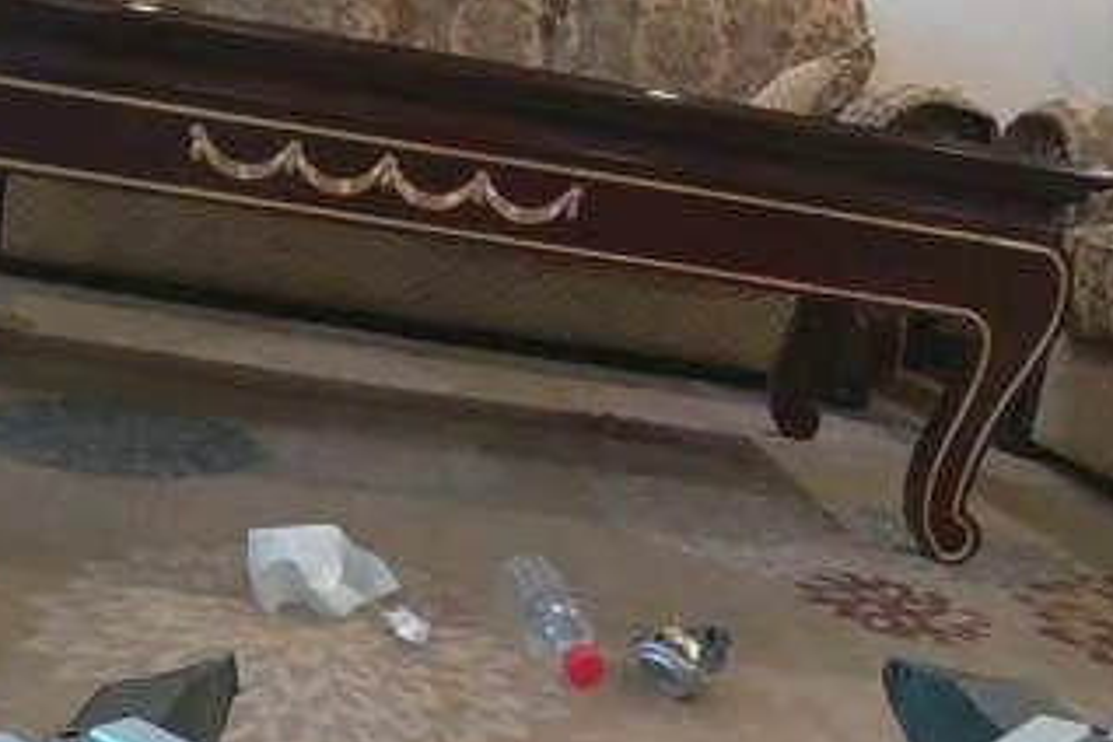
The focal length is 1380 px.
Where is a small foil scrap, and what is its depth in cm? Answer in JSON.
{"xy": [680, 656], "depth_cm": 112.8}
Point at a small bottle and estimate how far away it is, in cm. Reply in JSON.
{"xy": [558, 624], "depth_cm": 114.0}
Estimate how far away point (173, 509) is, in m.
1.420
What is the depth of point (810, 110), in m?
2.926
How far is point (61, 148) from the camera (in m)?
1.559
